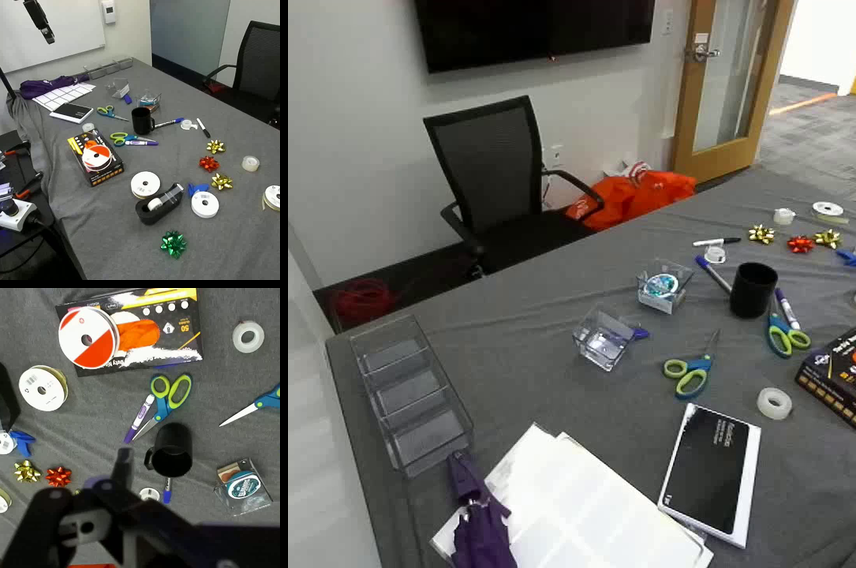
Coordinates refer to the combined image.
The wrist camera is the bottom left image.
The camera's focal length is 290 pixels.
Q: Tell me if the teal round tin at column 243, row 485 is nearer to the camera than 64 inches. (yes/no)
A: yes
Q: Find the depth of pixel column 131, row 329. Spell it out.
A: twenty inches
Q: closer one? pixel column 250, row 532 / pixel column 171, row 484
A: pixel column 250, row 532
